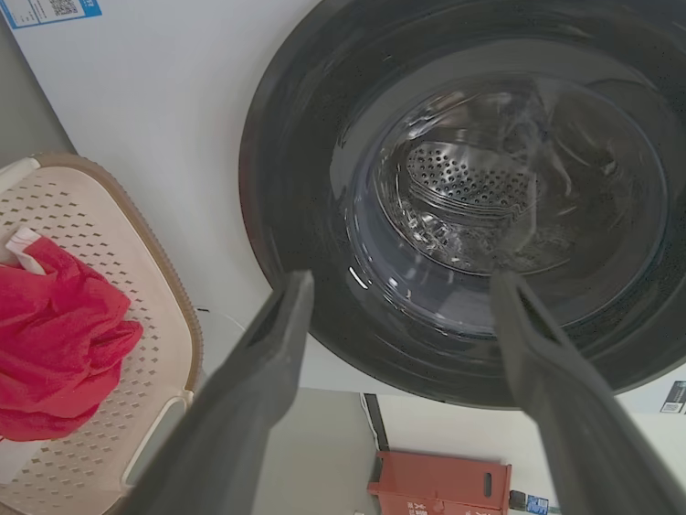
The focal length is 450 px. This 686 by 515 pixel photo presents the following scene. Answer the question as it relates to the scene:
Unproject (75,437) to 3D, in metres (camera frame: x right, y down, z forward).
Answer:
(-0.264, 0.178, 0.492)

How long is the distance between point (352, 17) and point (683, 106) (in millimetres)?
254

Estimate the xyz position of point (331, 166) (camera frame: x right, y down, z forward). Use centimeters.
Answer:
(-1.2, -8.7, 42.2)

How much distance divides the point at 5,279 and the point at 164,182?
167mm

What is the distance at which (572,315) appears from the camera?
1.536 ft

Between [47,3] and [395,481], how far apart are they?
163.4cm

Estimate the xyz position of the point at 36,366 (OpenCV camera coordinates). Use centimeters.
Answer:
(-25.7, 9.0, 41.6)

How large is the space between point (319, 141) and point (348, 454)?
130.7 cm

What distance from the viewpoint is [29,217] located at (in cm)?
46.2

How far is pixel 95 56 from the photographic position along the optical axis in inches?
16.99

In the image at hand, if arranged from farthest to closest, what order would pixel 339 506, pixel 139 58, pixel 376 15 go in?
pixel 339 506, pixel 139 58, pixel 376 15

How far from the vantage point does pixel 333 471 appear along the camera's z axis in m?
1.373

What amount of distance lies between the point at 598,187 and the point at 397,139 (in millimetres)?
197

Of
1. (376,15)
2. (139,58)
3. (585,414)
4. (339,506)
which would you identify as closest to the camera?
(585,414)

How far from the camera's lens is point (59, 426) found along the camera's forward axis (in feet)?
1.454

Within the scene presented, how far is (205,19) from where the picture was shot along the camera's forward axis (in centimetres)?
37.3

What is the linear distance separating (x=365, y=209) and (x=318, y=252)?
6.8 centimetres

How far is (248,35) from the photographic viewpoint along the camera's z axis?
371 mm

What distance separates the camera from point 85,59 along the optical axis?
1.435 feet

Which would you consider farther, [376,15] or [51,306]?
[51,306]

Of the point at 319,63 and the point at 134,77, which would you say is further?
the point at 134,77

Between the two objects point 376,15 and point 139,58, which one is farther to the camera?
point 139,58

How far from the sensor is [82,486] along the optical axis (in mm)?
453
